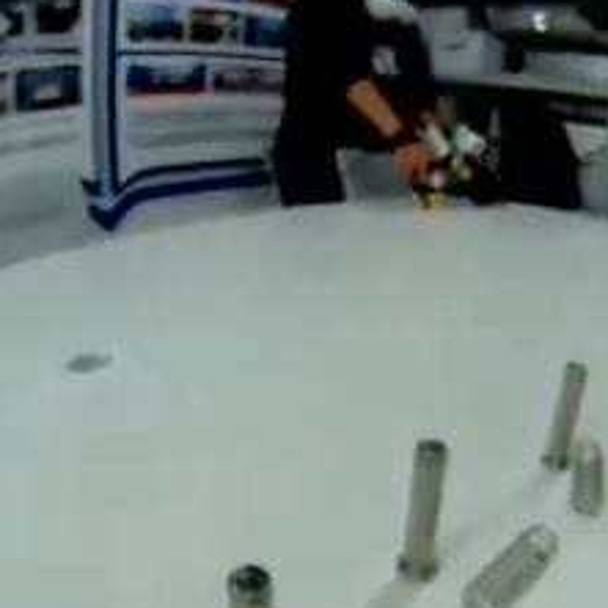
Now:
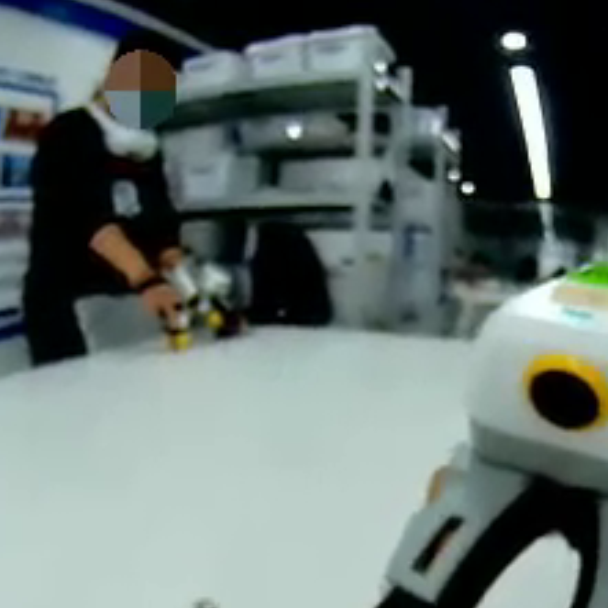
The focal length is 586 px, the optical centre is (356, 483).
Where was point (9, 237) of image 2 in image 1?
[253, 92]
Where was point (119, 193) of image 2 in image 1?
[378, 55]
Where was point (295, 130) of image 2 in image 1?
[541, 21]
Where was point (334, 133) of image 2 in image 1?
[582, 29]
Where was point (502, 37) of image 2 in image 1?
out of view
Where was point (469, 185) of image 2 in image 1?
out of view
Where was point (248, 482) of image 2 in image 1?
[545, 314]
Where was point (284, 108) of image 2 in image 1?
out of view
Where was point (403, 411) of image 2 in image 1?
out of view
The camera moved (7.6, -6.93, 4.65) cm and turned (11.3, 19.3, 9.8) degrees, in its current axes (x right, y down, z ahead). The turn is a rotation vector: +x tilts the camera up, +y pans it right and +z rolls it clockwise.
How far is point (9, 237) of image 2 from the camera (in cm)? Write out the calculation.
Match in image 1: (253, 92)
Lens distortion: too large to triangulate
Depth ≈ 202.6 cm
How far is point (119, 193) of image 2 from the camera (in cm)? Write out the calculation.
Match in image 1: (378, 55)
Lens distortion: too large to triangulate
Depth ≈ 135.4 cm
